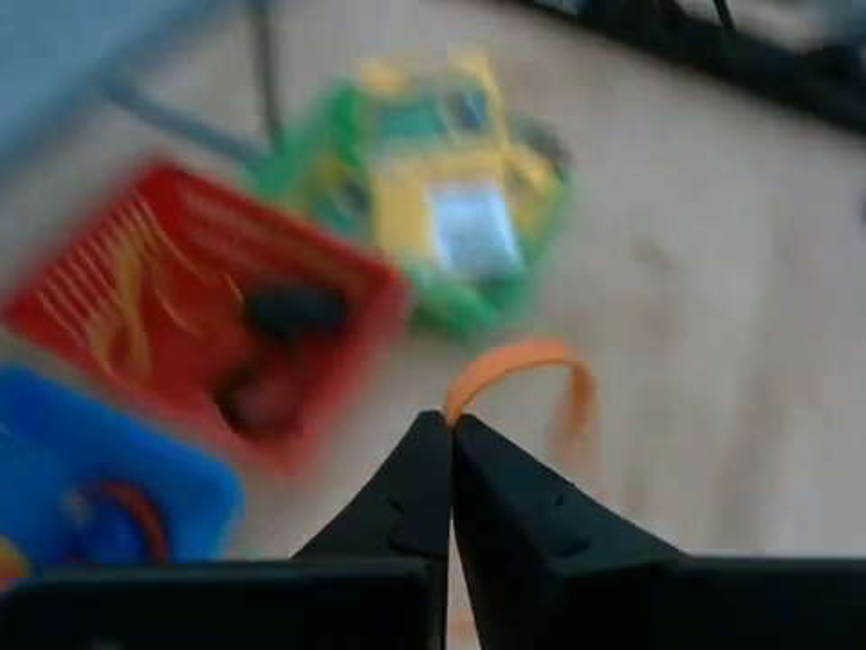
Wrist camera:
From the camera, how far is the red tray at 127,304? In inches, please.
11.8 in.
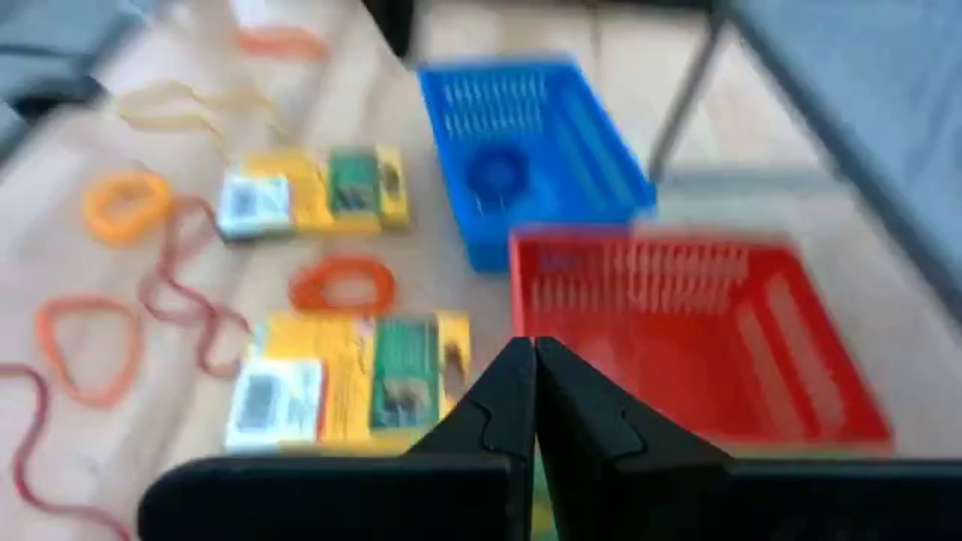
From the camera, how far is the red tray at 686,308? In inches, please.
11.4 in.
